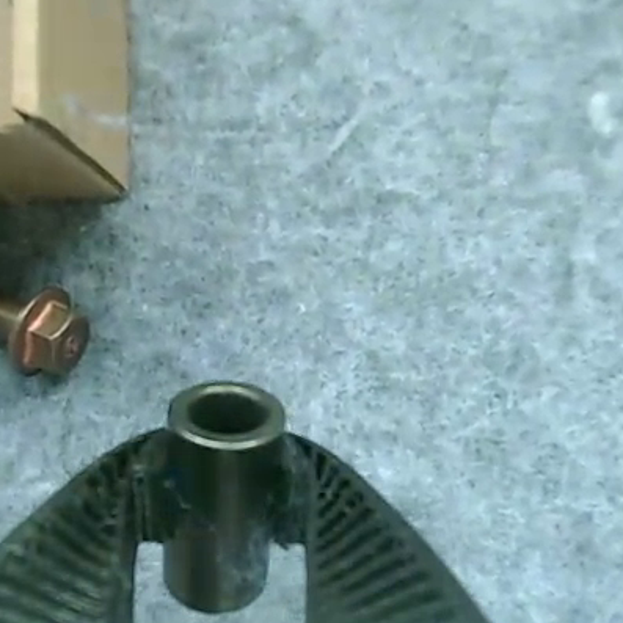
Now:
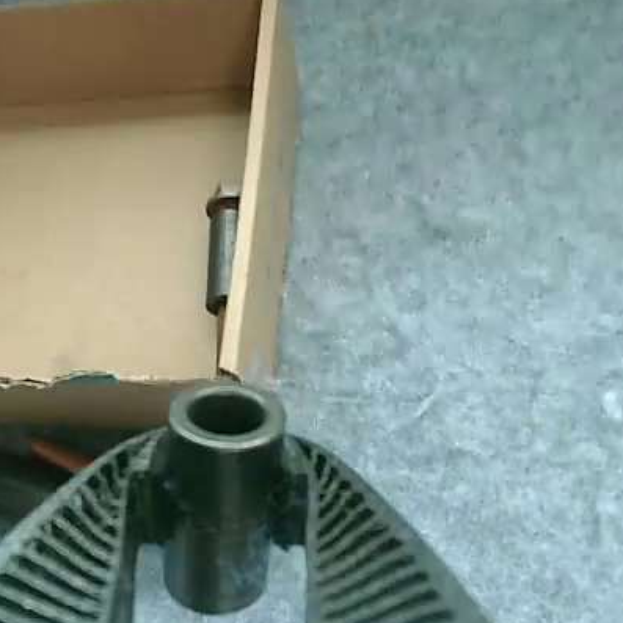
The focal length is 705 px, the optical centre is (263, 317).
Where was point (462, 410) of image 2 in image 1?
[395, 137]
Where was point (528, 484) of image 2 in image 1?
[481, 232]
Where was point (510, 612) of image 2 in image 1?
[455, 396]
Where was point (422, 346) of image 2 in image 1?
[338, 45]
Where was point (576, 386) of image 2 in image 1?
[552, 89]
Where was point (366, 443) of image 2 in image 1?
[265, 194]
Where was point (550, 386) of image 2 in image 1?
[516, 92]
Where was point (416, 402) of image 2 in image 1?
[332, 130]
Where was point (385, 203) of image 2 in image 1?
out of view
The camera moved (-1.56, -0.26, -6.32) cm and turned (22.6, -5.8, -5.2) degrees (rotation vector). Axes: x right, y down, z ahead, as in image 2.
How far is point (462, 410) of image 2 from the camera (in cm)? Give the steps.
Same point in image 1: (395, 137)
Lens distortion: small
Without the rotation = (395, 137) rotated by (-22.6, 5.8, 5.2) degrees = (471, 435)
Parallax in y = 435 − 410 = 25 px
Pixels from centre = 435 − 317 = 118 px
Depth = (focal length × move down − pixels from centre × move ahead) ÷ parallax = (705 × (-0.26) − 118 × (-6.32)) ÷ 25 = (-183.3 − (-745.76)) ÷ 25 = 562.46 ÷ 25 = 22.5 cm
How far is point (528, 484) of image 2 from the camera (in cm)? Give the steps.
Same point in image 1: (481, 232)
Lens distortion: small
Without the rotation = (481, 232) rotated by (-22.6, 5.8, 5.2) degrees = (567, 543)
Parallax in y = 543 − 484 = 59 px
Pixels from centre = 543 − 317 = 226 px
Depth = (focal length × move down − pixels from centre × move ahead) ÷ parallax = (705 × (-0.26) − 226 × (-6.32)) ÷ 59 = (-183.3 − (-1428.32)) ÷ 59 = 1245.02 ÷ 59 = 21.1 cm
